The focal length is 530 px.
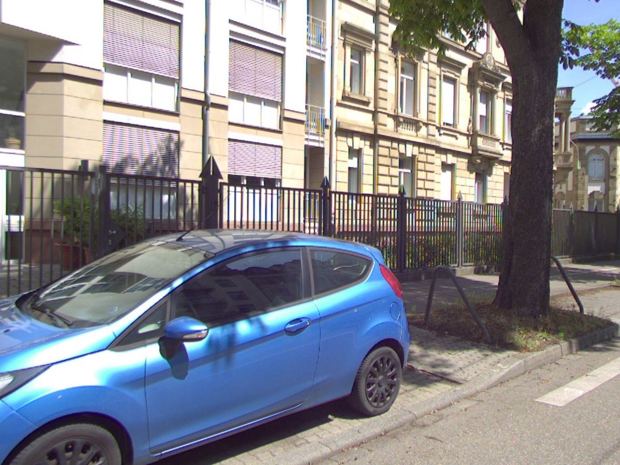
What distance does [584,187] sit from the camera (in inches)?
1579

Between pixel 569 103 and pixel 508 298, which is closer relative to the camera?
pixel 508 298

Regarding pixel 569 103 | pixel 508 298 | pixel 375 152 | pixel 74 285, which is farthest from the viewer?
pixel 569 103

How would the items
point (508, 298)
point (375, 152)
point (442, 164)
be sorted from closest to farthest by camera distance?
point (508, 298)
point (375, 152)
point (442, 164)

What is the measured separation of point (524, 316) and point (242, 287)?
453 cm

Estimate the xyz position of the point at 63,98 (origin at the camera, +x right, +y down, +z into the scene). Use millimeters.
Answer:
(-5929, -3104, 12836)

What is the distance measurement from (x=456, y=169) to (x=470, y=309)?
1777 centimetres

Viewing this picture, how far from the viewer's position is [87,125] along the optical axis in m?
13.2

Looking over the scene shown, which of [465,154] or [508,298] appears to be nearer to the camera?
[508,298]

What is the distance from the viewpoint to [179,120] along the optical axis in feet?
48.8

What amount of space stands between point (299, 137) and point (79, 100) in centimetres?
716

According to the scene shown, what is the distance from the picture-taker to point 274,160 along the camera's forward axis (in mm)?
17243

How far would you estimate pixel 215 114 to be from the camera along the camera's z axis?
15693 mm

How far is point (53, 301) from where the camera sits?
11.0ft

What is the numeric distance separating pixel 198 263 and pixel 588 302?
928 centimetres

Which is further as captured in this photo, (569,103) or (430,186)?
(569,103)

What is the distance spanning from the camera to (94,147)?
1334 centimetres

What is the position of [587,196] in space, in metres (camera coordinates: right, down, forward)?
(21.35, -2.70, 40.05)

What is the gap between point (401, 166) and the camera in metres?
24.0

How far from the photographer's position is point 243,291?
14.4 feet

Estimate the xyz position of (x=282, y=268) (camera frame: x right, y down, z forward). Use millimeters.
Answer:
(-213, 267, 4020)

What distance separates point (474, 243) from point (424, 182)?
24.9ft

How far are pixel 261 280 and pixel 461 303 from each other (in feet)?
16.1
